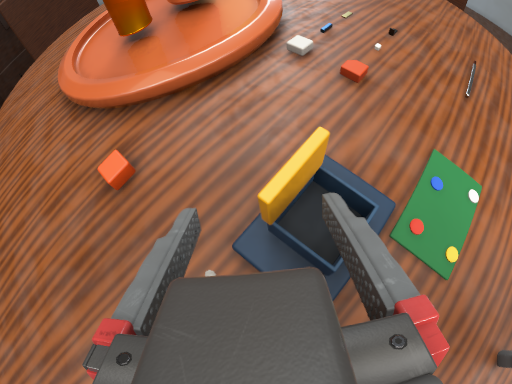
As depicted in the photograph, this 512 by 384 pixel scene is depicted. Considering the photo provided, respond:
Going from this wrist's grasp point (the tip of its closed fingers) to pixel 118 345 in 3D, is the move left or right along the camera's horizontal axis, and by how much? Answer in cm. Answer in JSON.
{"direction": "left", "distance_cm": 4.0}

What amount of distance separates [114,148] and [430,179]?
0.377m

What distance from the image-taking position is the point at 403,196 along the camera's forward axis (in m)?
0.241

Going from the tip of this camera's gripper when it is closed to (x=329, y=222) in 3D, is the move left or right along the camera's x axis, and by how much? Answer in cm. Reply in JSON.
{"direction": "right", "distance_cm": 3.9}

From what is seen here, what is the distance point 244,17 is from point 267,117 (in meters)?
0.225

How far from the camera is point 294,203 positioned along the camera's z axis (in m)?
0.233

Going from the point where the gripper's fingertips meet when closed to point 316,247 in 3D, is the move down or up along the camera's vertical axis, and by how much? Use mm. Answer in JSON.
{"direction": "down", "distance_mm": 34}

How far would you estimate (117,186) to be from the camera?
0.267 metres

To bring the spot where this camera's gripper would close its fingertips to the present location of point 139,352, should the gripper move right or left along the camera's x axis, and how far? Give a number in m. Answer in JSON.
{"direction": "left", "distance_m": 0.032}

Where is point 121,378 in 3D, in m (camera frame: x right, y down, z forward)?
(-0.032, 0.044, 0.046)

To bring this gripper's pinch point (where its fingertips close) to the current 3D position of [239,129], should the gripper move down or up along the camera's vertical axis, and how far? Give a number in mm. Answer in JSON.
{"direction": "up", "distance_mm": 84}

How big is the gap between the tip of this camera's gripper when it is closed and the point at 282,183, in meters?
0.024

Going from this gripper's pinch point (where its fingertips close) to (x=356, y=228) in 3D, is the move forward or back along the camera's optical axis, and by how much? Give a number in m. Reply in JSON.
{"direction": "back", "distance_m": 0.051}

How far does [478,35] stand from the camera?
37.3 cm

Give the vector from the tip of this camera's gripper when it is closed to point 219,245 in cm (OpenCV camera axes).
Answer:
(-3.6, 3.6, 7.0)

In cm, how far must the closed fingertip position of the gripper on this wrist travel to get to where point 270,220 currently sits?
2.2

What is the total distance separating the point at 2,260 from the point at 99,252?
0.674 ft

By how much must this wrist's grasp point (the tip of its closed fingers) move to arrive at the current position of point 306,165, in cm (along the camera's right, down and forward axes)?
(3.1, -3.1, 0.7)

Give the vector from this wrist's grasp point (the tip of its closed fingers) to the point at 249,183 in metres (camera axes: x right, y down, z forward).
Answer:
(-0.009, -0.022, 0.094)

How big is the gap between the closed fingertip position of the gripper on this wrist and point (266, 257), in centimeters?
6.6
